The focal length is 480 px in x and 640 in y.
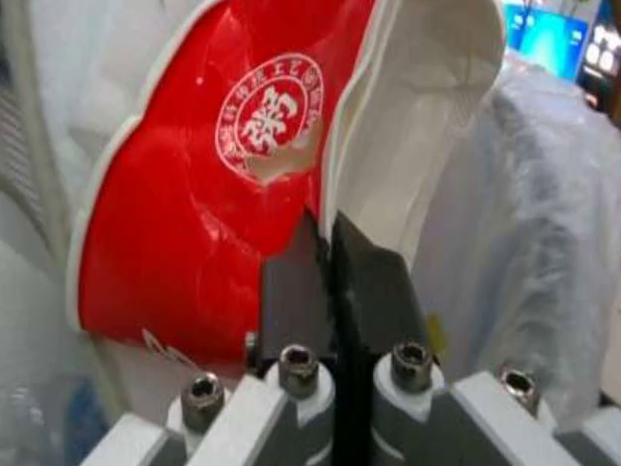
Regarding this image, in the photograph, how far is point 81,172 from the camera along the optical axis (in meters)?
0.185

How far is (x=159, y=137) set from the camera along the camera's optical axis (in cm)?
16.5

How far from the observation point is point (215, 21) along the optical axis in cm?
17.6

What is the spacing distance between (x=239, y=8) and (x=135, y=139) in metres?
0.052

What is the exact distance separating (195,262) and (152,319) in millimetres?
24

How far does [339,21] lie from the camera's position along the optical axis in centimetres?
15.4

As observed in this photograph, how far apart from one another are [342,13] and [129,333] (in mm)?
109

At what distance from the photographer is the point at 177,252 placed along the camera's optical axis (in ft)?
0.508

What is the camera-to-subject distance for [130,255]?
16.1 cm

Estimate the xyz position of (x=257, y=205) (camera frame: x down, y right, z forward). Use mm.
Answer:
(-6, -17, 151)

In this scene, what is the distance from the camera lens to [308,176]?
148mm

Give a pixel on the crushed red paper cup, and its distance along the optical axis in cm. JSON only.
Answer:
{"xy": [217, 144], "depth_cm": 16.0}

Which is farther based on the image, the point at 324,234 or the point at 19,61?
the point at 19,61

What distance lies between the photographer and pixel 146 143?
6.51 inches

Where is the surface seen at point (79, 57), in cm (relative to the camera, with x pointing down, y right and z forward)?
(-5.3, -9.3, 18.8)

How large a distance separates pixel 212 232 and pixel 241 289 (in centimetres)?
1.8
